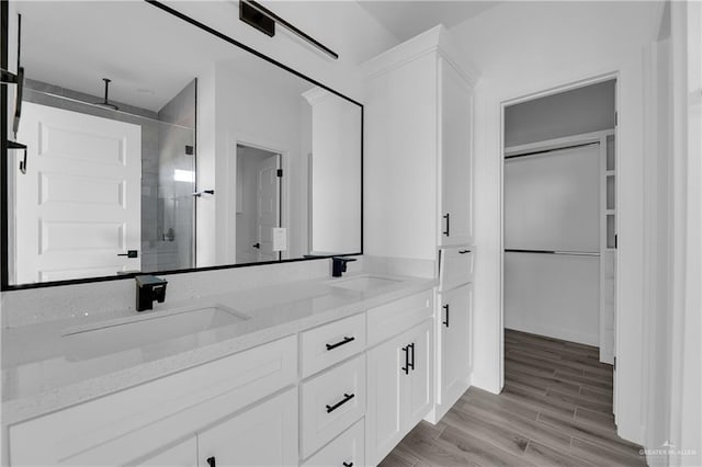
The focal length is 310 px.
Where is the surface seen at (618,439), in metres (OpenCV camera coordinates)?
(1.53, 1.18, 1.76)

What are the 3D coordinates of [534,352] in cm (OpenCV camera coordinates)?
(176, 114, 295)

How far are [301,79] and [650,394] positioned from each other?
259cm

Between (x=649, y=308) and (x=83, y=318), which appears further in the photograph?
(x=649, y=308)

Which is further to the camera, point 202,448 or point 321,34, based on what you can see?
point 321,34

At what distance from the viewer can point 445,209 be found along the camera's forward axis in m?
1.93

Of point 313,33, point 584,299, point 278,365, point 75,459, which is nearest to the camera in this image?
point 75,459

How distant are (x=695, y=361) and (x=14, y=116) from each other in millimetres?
2194

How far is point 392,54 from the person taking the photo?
6.57 feet

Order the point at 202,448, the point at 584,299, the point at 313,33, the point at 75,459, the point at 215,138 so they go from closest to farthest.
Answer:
the point at 75,459, the point at 202,448, the point at 215,138, the point at 313,33, the point at 584,299

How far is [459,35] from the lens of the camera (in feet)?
8.15

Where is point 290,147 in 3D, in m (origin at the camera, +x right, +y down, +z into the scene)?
(-0.35, -0.50, 1.77)

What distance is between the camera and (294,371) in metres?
1.04

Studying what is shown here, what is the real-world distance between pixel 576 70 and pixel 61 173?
106 inches

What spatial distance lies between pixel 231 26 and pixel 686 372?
222 cm

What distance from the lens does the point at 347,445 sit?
1.26m

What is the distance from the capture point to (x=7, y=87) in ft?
3.10

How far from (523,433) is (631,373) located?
27.8 inches

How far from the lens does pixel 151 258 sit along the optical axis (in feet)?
4.00

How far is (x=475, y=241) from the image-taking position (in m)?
2.36

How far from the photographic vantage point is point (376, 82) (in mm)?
2154

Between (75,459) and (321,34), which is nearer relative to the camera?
(75,459)

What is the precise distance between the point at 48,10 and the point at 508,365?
348 centimetres
